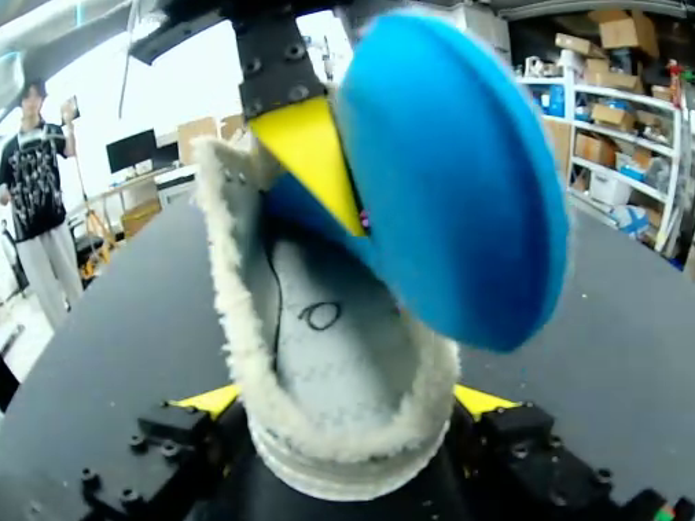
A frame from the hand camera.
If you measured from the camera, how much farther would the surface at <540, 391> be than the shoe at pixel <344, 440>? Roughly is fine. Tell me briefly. The difference in camera distance, the surface at <540, 391> minus the shoe at pixel <344, 440>, is 5cm.
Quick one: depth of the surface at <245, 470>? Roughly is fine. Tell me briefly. The surface at <245, 470> is at a depth of 8cm.
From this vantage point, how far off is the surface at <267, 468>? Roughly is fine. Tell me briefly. In camera coordinates, the surface at <267, 468> has a depth of 8cm.
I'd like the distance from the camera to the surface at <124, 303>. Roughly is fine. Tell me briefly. Seen from the camera, the surface at <124, 303> lies at a depth of 19cm.
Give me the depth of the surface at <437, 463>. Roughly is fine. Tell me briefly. From where the picture was taken, the surface at <437, 463> is about 8cm away.
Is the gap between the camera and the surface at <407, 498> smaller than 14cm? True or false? true
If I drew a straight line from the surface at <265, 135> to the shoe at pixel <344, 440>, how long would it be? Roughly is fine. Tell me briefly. The Euclidean distance from the surface at <265, 135> to the shoe at pixel <344, 440> measures 7cm.
